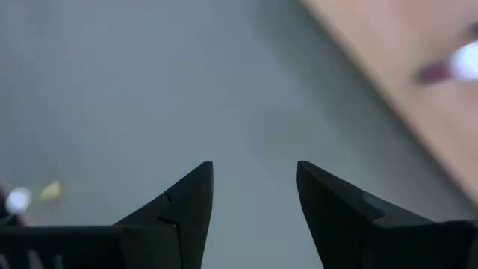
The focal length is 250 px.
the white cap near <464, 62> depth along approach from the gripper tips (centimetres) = 8.7
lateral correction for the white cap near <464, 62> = right
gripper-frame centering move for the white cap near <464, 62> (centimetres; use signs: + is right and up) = [15.5, 4.2]
